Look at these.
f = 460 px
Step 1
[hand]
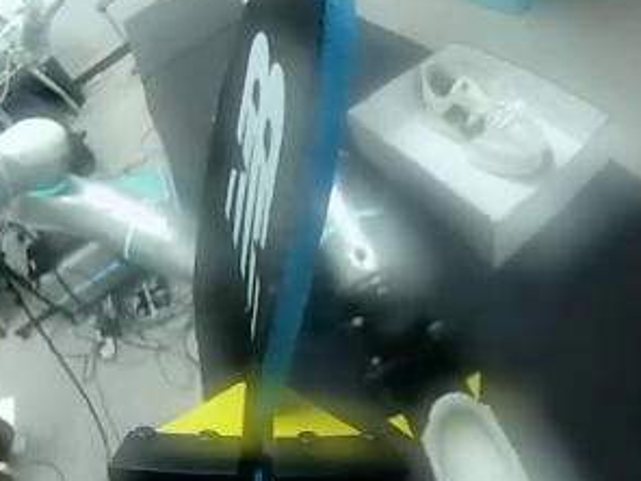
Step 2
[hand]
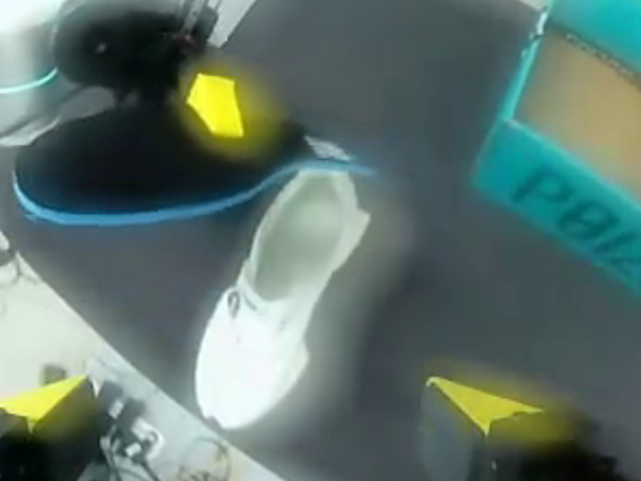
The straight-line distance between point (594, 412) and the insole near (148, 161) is 0.54 m.
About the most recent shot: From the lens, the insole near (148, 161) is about 0.19 m away.
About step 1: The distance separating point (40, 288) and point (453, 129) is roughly 1.89 m.
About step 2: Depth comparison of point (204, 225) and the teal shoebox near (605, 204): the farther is point (204, 225).
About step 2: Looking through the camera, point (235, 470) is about 1.07 m away.
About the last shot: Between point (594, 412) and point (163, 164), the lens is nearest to point (163, 164).
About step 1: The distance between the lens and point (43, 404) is 1.78 m.
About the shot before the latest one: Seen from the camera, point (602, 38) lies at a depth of 1.93 m.
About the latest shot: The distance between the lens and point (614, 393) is 0.45 m.
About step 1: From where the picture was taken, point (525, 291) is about 0.59 m away.
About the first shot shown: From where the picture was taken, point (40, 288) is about 1.81 m away.
